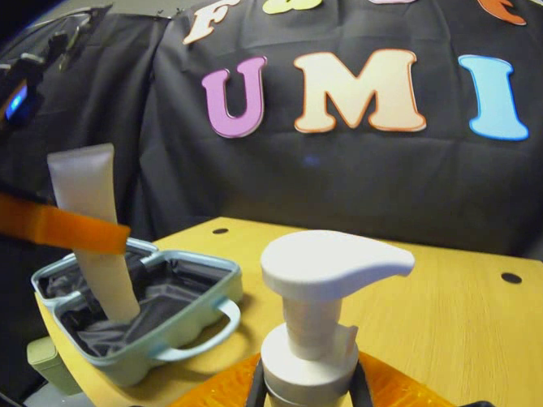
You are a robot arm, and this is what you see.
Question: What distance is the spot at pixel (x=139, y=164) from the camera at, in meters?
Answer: 1.111 meters.

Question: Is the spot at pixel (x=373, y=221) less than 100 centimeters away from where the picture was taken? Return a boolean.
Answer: True

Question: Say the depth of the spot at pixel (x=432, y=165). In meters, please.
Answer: 0.597 meters.

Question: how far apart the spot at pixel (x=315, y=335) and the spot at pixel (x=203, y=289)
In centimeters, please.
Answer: 43.3 centimeters.

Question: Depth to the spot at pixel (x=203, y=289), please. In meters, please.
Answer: 0.470 meters.

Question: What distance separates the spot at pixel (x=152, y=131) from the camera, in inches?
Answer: 43.1 inches.

